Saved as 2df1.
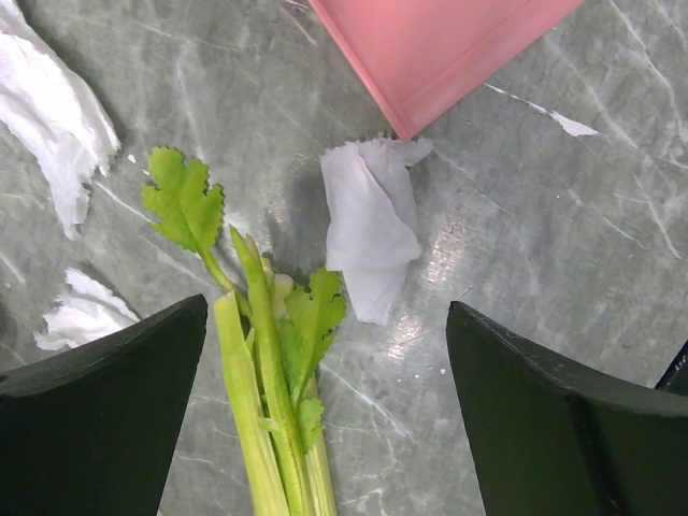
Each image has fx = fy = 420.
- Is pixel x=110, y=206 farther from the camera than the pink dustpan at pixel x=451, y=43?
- Yes
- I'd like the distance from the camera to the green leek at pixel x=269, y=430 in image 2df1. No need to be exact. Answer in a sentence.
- The depth of the green leek at pixel x=269, y=430 in image 2df1 is 9 inches.
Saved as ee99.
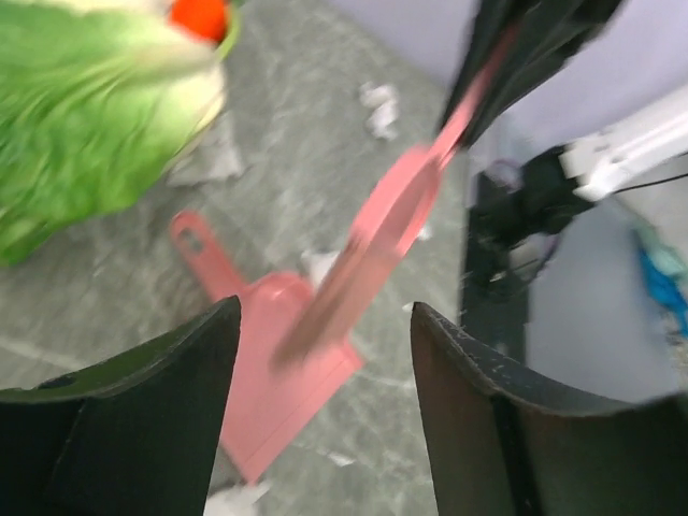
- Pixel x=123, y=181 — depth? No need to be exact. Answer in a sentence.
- The depth of pixel x=123, y=181 is 8 inches.
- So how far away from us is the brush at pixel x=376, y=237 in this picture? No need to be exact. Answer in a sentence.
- From the lens, the brush at pixel x=376, y=237 is about 6 inches away.
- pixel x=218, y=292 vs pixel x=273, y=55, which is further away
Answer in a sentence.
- Comparing how far pixel x=218, y=292 and pixel x=273, y=55 are from the camera, the farther is pixel x=273, y=55.
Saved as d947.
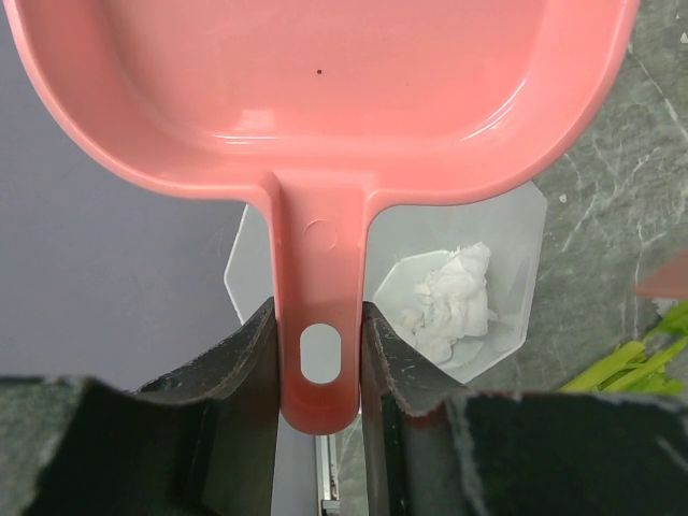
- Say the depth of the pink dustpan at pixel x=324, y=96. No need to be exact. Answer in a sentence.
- The camera is separated from the pink dustpan at pixel x=324, y=96 by 5 inches.
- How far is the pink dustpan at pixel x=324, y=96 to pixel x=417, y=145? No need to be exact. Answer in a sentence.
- A string stretched from the pink dustpan at pixel x=324, y=96 to pixel x=417, y=145 would measure 1 inch.
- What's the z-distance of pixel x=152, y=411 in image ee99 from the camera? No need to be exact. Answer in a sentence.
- Along the camera's viewing axis, pixel x=152, y=411 in image ee99 is 3 inches out.
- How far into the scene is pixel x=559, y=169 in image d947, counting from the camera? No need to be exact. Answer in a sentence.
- Pixel x=559, y=169 in image d947 is at a depth of 21 inches.
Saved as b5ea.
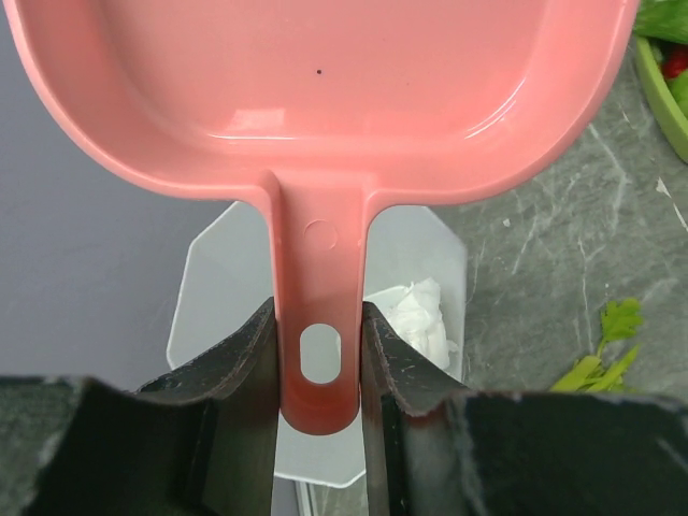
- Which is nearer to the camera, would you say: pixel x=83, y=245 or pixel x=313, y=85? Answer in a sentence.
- Of pixel x=83, y=245 and pixel x=313, y=85, the lower depth value goes to pixel x=313, y=85.
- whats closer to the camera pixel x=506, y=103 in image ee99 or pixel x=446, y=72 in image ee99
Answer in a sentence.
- Of pixel x=506, y=103 in image ee99 and pixel x=446, y=72 in image ee99, nearest the camera position is pixel x=506, y=103 in image ee99.
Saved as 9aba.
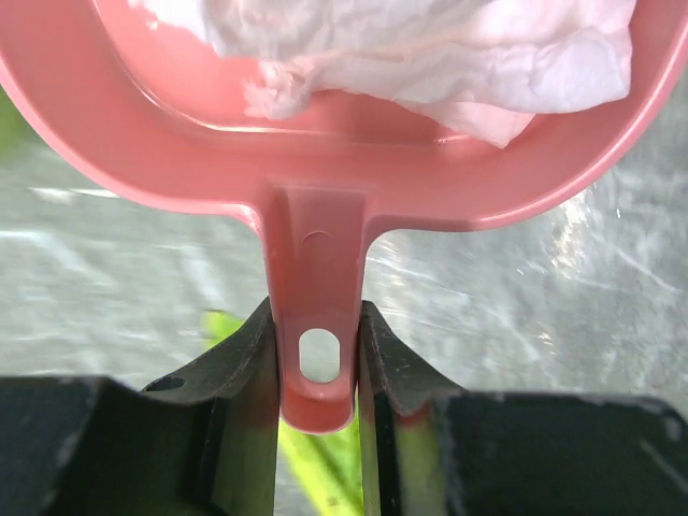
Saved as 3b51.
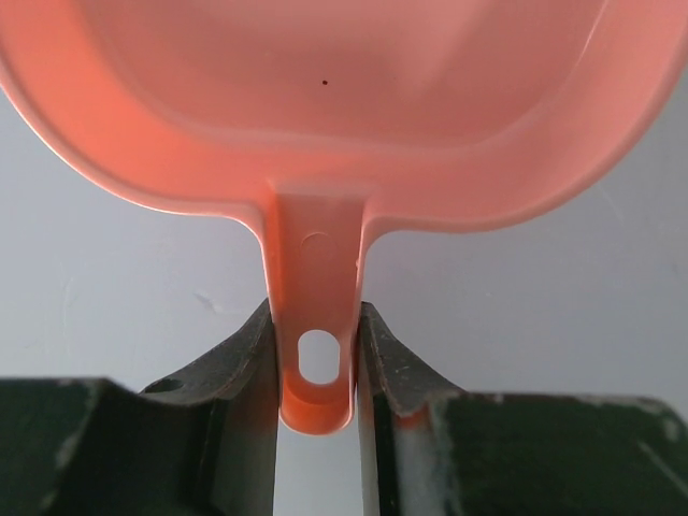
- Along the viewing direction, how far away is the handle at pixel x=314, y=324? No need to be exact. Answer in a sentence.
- Along the camera's viewing axis, the handle at pixel x=314, y=324 is 5 inches out.
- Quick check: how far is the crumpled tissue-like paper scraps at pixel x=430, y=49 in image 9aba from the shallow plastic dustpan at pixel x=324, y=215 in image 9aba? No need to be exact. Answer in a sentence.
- The distance separating the crumpled tissue-like paper scraps at pixel x=430, y=49 in image 9aba and the shallow plastic dustpan at pixel x=324, y=215 in image 9aba is roughly 2 inches.
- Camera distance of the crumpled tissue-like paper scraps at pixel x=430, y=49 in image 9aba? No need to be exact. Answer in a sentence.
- The z-distance from the camera to the crumpled tissue-like paper scraps at pixel x=430, y=49 in image 9aba is 4 inches.
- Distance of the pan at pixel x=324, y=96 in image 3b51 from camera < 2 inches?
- No
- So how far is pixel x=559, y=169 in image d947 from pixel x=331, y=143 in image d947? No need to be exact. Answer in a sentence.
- Measured point to point, pixel x=559, y=169 in image d947 and pixel x=331, y=143 in image d947 are 20 inches apart.
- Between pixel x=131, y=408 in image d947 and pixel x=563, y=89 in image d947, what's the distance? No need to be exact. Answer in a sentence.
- Going straight from pixel x=131, y=408 in image d947 to pixel x=563, y=89 in image d947 covers 5 inches.
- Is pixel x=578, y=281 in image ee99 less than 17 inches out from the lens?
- No
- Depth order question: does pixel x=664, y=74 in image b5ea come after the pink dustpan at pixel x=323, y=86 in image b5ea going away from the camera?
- Yes
